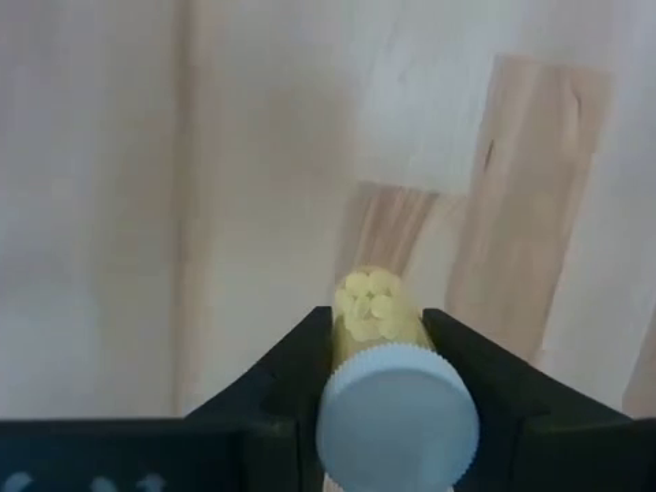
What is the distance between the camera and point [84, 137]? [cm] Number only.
15
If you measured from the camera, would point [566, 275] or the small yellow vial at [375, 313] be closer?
small yellow vial at [375, 313]
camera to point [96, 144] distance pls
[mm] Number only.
148
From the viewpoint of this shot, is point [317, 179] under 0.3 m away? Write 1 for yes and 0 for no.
1
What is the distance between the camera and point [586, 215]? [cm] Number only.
16
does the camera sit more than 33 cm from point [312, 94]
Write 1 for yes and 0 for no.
0
